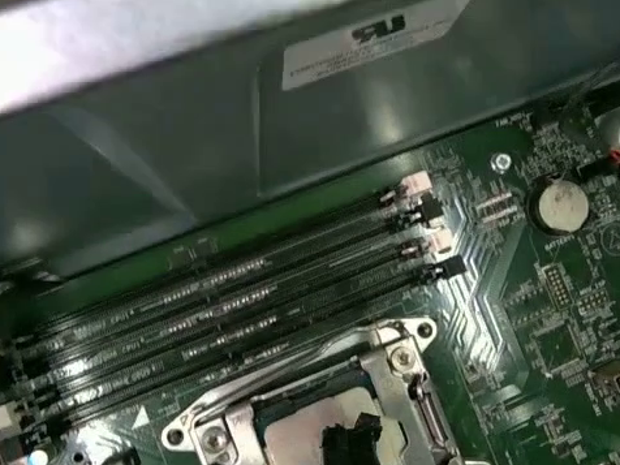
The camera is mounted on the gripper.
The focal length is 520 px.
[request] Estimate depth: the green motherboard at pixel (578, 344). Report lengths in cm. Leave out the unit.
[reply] 19.4
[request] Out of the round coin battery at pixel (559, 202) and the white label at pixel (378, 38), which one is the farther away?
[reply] round coin battery
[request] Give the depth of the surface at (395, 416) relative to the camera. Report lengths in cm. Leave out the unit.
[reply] 17.7
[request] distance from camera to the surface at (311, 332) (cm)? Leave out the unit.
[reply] 18.2
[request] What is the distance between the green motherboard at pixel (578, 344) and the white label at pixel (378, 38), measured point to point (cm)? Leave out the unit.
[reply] 16.3
